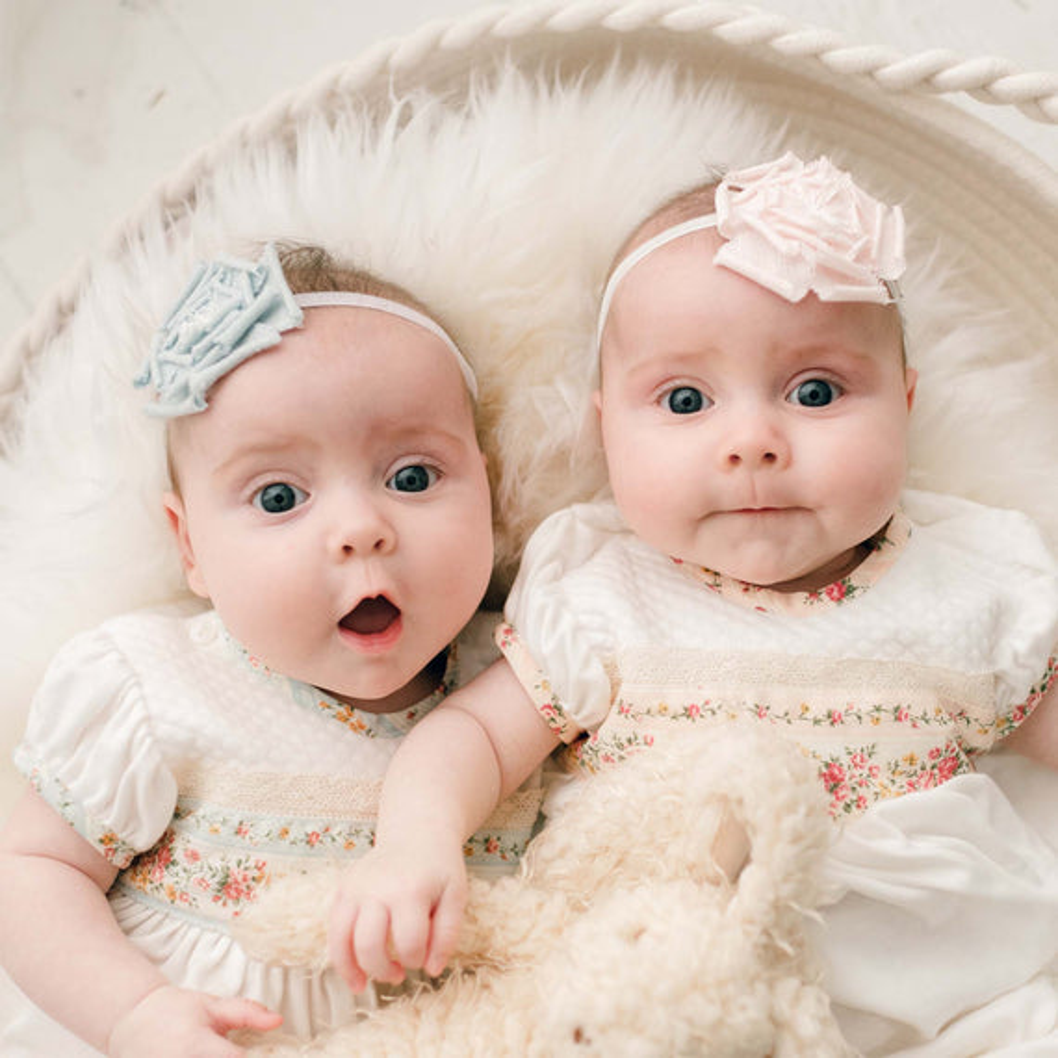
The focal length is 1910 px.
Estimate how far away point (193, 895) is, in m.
0.760
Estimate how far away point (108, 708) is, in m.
0.763
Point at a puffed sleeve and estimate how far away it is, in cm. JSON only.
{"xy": [97, 750], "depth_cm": 75.5}
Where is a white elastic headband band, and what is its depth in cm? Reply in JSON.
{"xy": [687, 232], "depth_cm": 78.2}
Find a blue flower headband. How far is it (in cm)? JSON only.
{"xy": [245, 329], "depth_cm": 75.3}
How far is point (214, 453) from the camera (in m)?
0.756
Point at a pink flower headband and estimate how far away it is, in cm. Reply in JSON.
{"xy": [793, 234], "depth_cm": 74.6}
